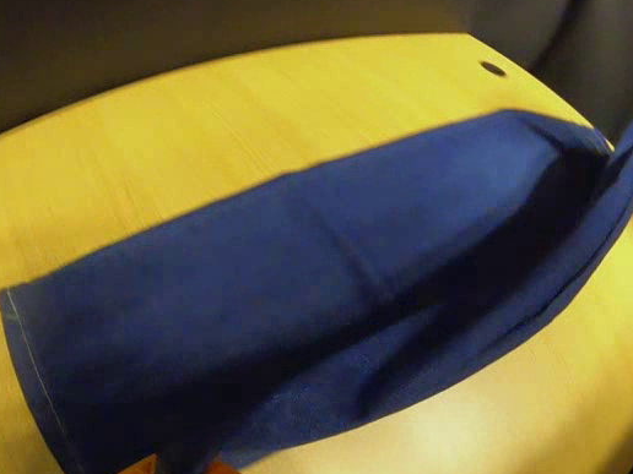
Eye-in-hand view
distance from camera to pixel (211,232): 310 millimetres
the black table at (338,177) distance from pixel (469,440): can't see any black table
line length the yellow wooden table at (135,154) to pixel (20,299): 190 millimetres
